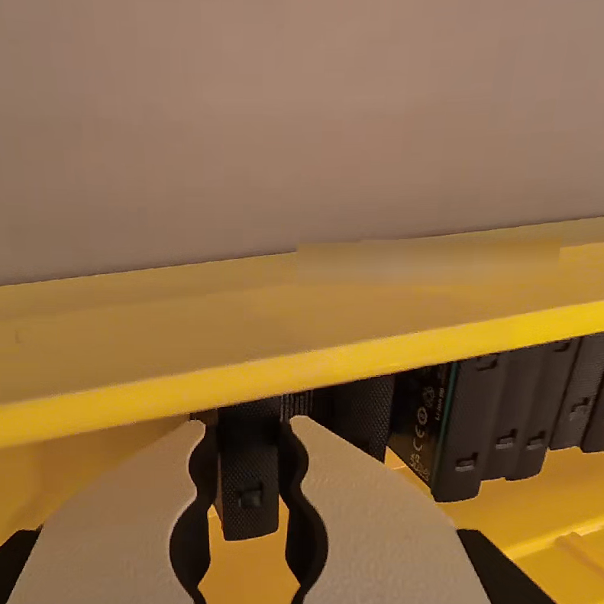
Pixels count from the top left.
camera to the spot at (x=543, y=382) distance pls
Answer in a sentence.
Relative to the camera, the spot at (x=543, y=382) sits at a depth of 6.8 inches.
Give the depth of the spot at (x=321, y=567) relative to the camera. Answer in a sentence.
Along the camera's viewing axis, the spot at (x=321, y=567) is 3.2 inches out.
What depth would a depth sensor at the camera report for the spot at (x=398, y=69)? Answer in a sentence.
Relative to the camera, the spot at (x=398, y=69) sits at a depth of 7.2 inches.
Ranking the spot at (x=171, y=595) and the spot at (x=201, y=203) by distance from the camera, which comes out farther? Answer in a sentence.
When the spot at (x=171, y=595) and the spot at (x=201, y=203) are compared by camera distance, the farther is the spot at (x=201, y=203).
